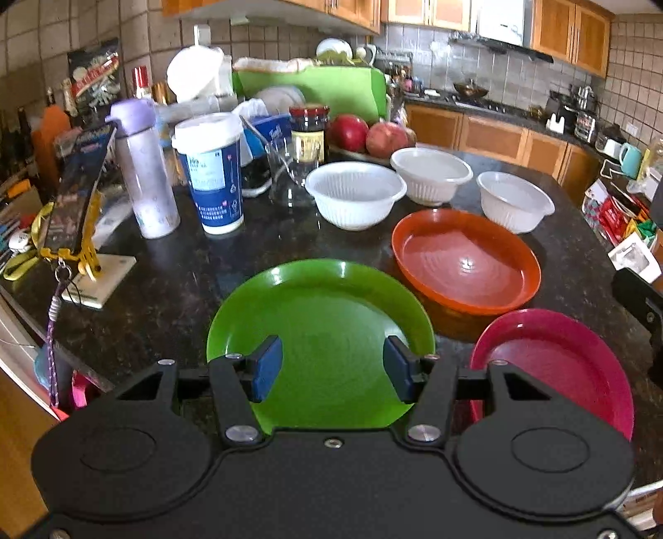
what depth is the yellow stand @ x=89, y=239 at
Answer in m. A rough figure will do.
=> 0.27 meters.
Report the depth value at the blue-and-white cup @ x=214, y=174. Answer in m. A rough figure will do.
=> It's about 0.35 meters away.
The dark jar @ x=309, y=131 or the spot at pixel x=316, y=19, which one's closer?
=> It looks like the dark jar @ x=309, y=131 is nearer.
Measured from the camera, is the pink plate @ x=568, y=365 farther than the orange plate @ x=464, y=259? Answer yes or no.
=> No
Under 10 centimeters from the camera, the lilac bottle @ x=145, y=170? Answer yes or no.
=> No
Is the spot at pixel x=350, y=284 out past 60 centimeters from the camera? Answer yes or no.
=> No
